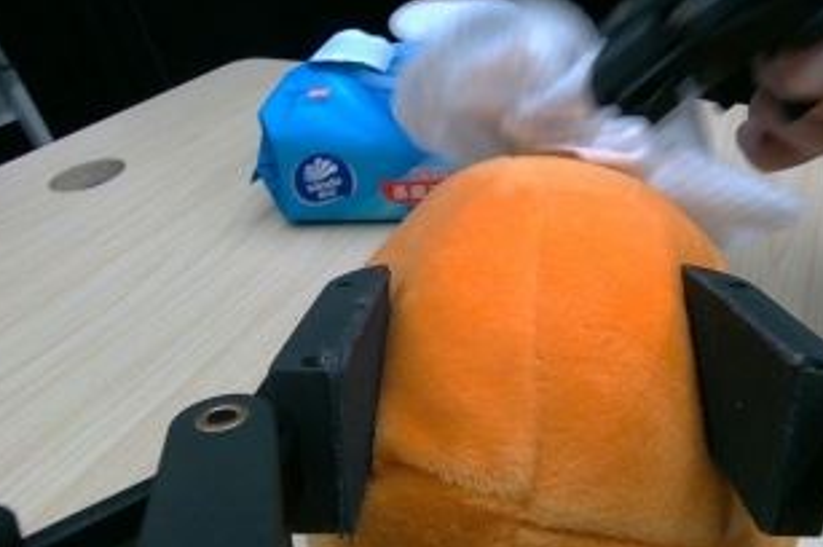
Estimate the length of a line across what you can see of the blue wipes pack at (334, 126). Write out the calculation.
Real size ≈ 9.6 cm
Edge pixels: (309, 61), (370, 221)
Size in the image = √((370 - 309)² + (221 - 61)²) = 171 px
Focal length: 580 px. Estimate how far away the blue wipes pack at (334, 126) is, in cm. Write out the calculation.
Distance = focal length × real size / size in the image = 580 × 9.6 / 171 = 32.6 cm
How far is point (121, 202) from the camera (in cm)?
37.8
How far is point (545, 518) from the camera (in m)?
0.076
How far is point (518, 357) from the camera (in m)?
0.084
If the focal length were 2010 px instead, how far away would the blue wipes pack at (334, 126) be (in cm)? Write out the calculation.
Distance = focal length × real size / size in the image = 2010 × 9.6 / 171 = 112.8 cm
